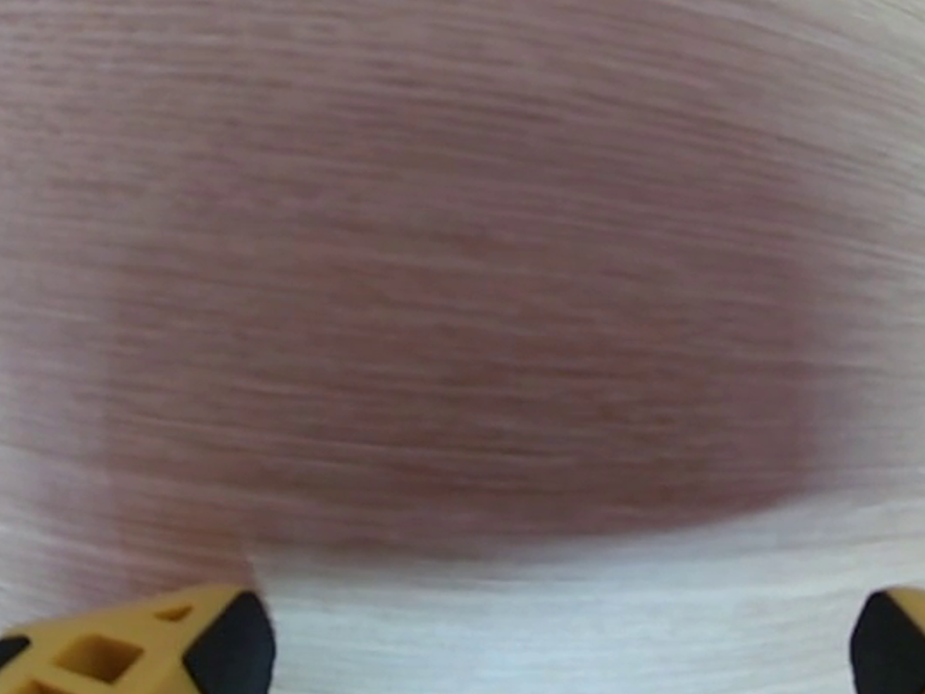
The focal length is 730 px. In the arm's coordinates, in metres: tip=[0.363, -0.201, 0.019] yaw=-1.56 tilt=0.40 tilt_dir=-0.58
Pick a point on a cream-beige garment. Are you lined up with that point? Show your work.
Cream-beige garment: pixel (574, 214)
Going straight down, the gripper lands at: (551, 596)
Error right in the picture ≈ 0.002 m
Error up in the picture ≈ 0.056 m
Picture right, in the arm's axes = (cos(yaw), sin(yaw)) = (cos(-1.56), sin(-1.56)) = (0.011, -1.000)
Picture up, in the arm's axes = (-sin(yaw), cos(yaw)) = (1.000, 0.011)
Move = error right × picture right + error up × picture up = 0.002 × (0.011, -1.000) + 0.056 × (1.000, 0.011) = (0.056, -0.001) m
New position = tip + move = (0.363, -0.201) + (0.056, -0.001) = (0.419, -0.202) m
Length of the move = √(0.056² + (-0.001)²) = 0.056 m
Lined up (within 0.02 m)? 0.056 ≥ 0.02, so no
